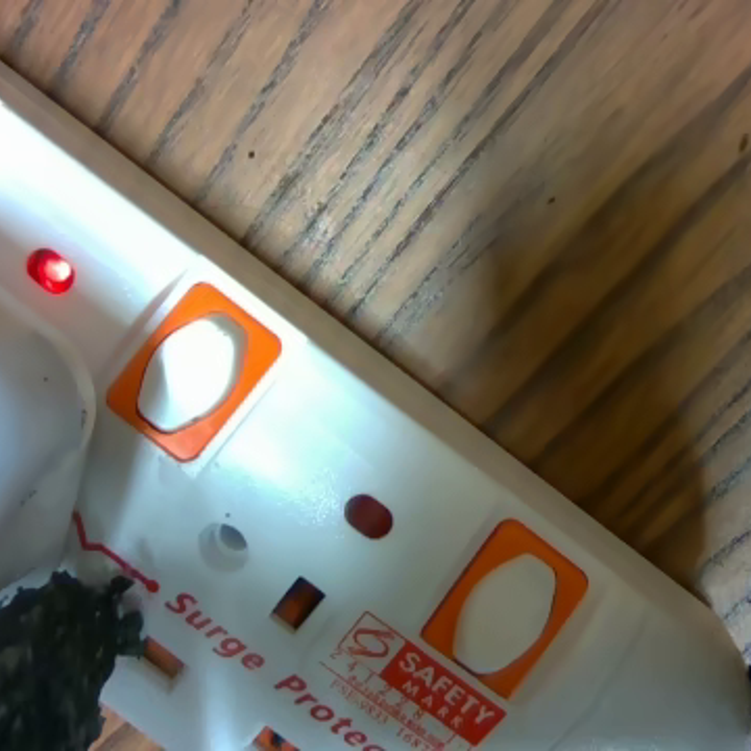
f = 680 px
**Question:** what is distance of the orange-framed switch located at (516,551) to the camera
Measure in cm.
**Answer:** 9.6 cm

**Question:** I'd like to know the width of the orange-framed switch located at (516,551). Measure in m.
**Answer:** 0.016 m

